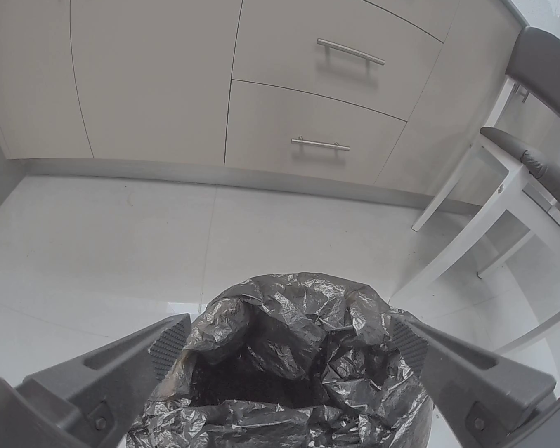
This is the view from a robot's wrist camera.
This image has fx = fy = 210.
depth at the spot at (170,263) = 0.449 meters.
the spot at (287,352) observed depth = 0.173 meters.
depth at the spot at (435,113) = 0.458 meters.
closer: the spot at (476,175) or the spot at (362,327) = The spot at (362,327).
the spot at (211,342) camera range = 0.150 meters.
